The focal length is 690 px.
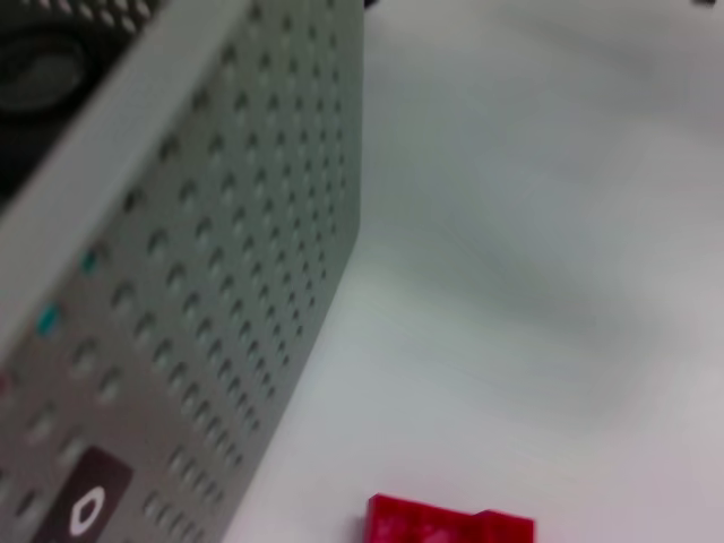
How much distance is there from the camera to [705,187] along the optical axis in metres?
0.27

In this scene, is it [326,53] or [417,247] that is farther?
[417,247]

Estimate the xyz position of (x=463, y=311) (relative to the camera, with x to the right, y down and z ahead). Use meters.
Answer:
(0.039, 0.013, 0.245)

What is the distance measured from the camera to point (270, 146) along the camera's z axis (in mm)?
139

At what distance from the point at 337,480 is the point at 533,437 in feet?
0.21

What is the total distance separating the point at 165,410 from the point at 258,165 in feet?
0.17

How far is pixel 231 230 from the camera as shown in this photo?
13.3 cm

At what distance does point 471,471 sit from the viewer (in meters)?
0.22

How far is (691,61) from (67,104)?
25.3 cm

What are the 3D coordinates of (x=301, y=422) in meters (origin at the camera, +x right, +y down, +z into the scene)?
(-0.018, 0.048, 0.228)

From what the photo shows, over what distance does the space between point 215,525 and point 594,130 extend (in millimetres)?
209

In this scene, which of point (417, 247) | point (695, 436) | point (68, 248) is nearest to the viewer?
point (68, 248)

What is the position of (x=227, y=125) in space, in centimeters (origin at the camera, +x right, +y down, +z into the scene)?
(-2.1, -2.6, 11.7)

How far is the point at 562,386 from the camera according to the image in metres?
0.23

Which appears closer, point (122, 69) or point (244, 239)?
point (122, 69)

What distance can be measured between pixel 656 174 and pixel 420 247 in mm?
98

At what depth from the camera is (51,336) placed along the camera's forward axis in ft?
0.29

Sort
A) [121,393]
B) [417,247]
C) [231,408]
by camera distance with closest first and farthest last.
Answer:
[121,393]
[231,408]
[417,247]

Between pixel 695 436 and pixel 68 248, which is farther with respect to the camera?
pixel 695 436

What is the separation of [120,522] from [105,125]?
79 mm

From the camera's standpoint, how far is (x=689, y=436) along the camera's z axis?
221 mm

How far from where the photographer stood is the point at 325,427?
0.743ft

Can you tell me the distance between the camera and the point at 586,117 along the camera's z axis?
0.29 m
